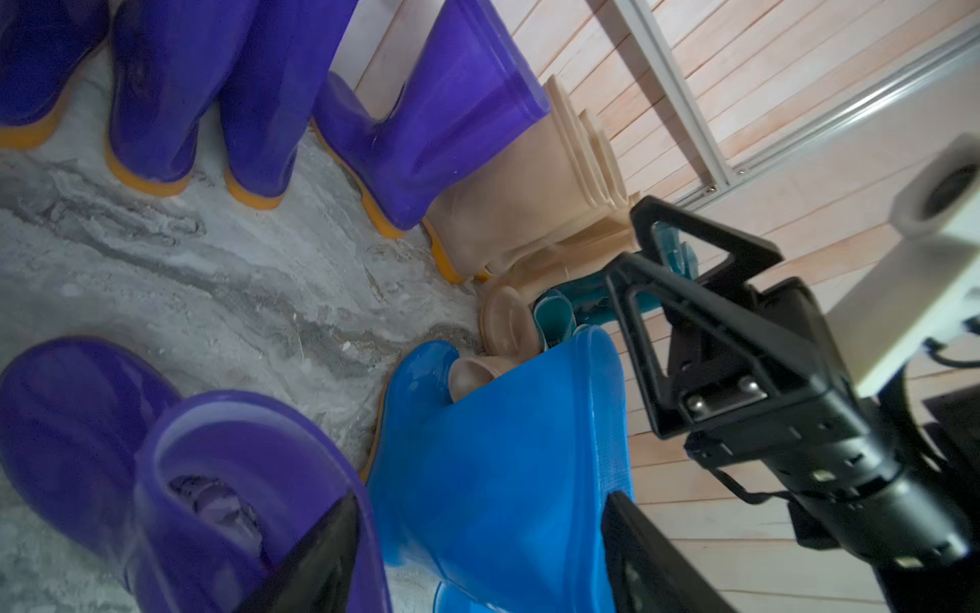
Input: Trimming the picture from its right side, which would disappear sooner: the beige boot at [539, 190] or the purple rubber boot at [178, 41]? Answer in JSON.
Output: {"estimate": "the beige boot"}
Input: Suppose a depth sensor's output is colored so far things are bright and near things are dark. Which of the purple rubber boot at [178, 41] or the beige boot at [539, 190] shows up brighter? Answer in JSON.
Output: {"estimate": "the beige boot"}
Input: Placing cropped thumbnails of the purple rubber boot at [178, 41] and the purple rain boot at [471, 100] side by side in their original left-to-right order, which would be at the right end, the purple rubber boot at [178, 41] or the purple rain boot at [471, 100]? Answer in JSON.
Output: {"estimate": "the purple rain boot"}
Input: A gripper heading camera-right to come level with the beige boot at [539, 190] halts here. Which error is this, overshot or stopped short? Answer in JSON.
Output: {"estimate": "stopped short"}
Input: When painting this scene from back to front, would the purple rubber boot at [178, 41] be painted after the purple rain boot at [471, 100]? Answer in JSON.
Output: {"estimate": "yes"}
